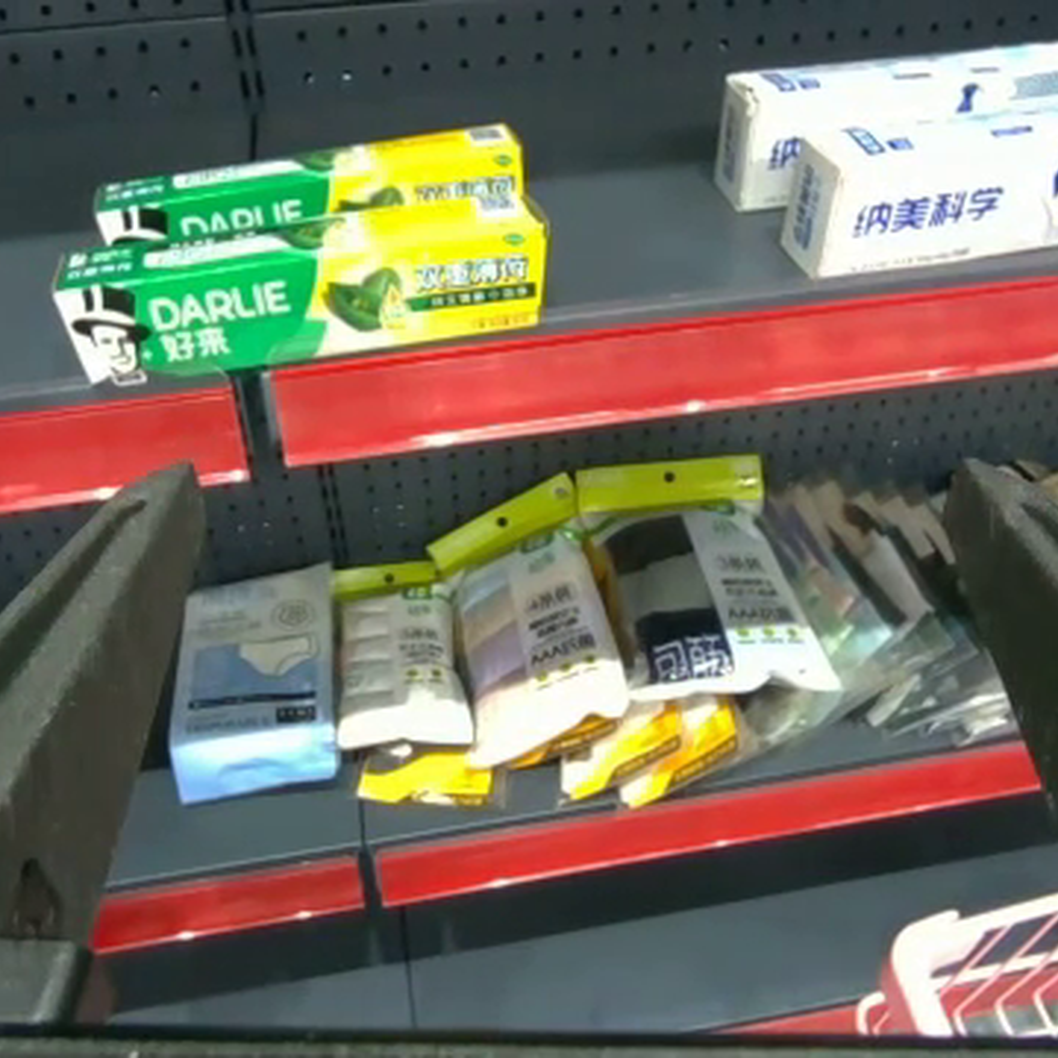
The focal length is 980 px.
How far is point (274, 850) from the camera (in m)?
0.688
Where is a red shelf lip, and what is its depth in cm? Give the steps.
Location: (548, 383)
Endpoints: (854, 302), (865, 389)
Size in pixels = sqrt((865 - 854)^2 + (389 - 302)^2) = 88 px
Actual size ≈ 3.8 cm
Depth = focal length * actual size / size in pixels = 980 * 3.8 / 88 = 42.3 cm
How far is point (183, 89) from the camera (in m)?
0.596
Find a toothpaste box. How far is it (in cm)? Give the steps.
Location: (991, 186)
Endpoints: (1030, 112), (1048, 246)
Size in pixels = sqrt((1048 - 1030)^2 + (246 - 112)^2) = 135 px
Actual size ≈ 6.1 cm
Depth = focal length * actual size / size in pixels = 980 * 6.1 / 135 = 44.3 cm
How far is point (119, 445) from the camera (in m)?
0.390
